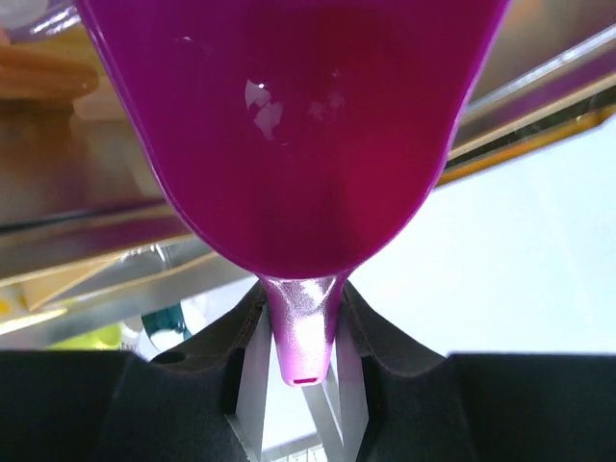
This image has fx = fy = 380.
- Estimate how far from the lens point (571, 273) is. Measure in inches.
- 20.0 in.
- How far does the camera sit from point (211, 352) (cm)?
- 7.5 cm.
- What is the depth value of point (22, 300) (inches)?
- 10.5 in.
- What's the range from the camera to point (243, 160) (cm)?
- 8.5 cm.
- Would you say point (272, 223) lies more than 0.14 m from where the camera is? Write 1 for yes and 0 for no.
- 0
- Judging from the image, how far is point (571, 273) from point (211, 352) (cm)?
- 57.5 cm.
